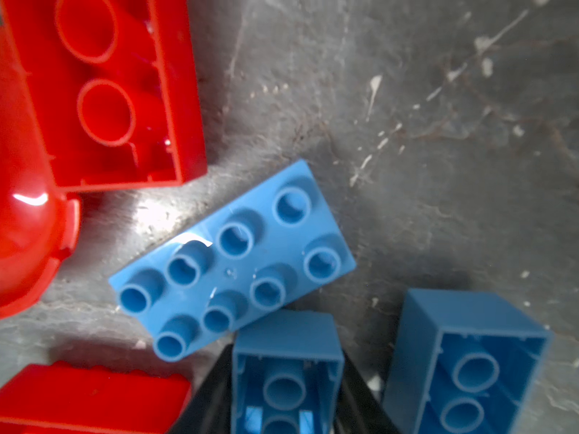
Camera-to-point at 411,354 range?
8.0 cm
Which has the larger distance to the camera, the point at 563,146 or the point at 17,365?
the point at 17,365
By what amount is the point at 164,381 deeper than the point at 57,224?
2.4 cm
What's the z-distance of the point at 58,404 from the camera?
8.1 cm
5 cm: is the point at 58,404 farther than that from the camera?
yes
